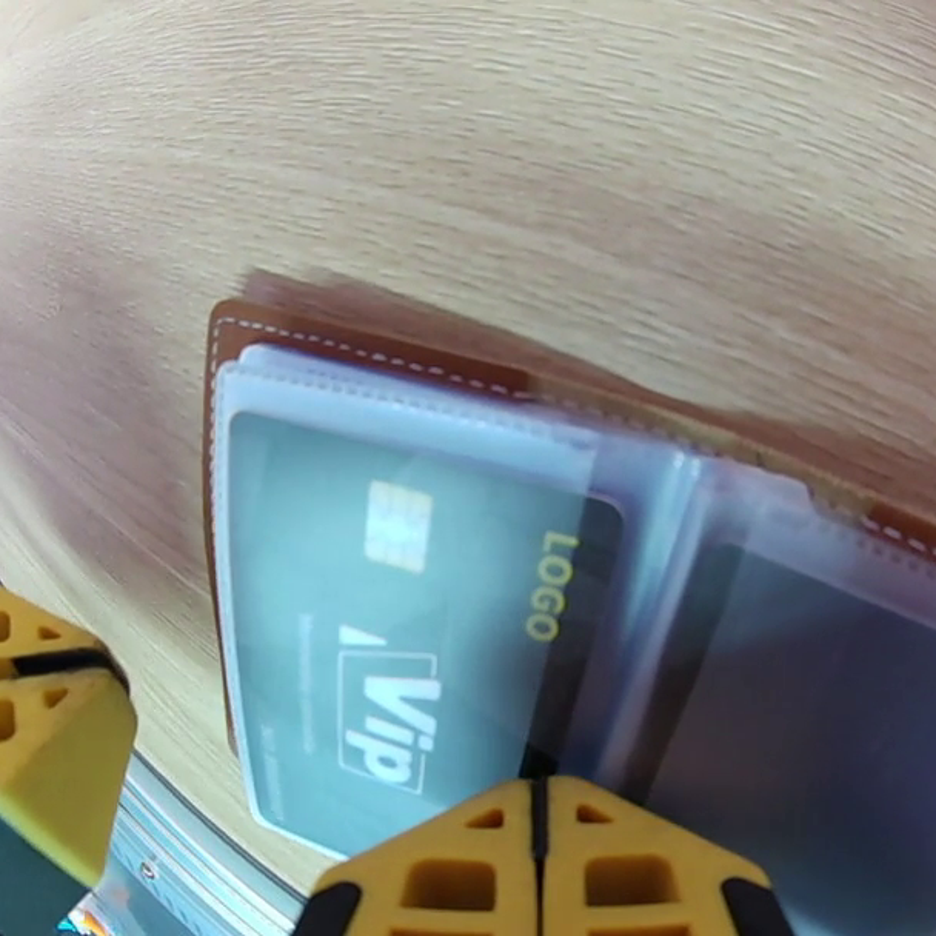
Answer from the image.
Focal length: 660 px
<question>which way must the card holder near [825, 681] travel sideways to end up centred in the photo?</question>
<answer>left</answer>
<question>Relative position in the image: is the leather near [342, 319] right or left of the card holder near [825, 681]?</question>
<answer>left</answer>
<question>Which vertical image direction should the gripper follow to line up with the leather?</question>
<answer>up</answer>
